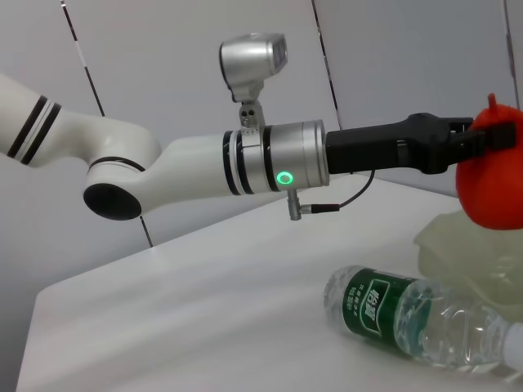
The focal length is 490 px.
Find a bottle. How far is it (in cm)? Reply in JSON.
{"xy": [445, 328], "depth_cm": 36.5}
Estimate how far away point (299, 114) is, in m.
0.923
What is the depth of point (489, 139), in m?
0.367
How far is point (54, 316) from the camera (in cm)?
69.4
